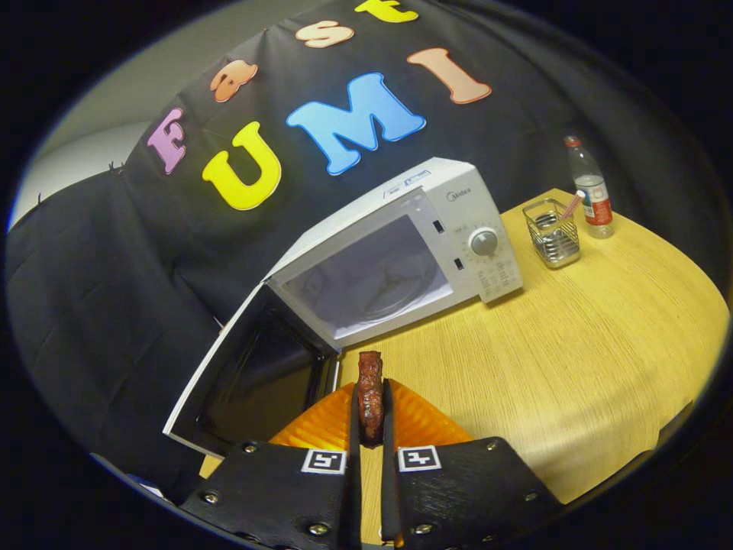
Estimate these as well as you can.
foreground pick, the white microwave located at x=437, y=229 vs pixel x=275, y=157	The white microwave located at x=437, y=229
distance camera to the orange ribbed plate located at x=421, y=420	0.091 metres
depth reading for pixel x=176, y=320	0.777 metres
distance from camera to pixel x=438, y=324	0.390 metres
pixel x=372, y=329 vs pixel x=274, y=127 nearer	Pixel x=372, y=329
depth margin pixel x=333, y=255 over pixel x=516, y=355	0.108 metres
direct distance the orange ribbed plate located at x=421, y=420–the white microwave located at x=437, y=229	0.274 metres
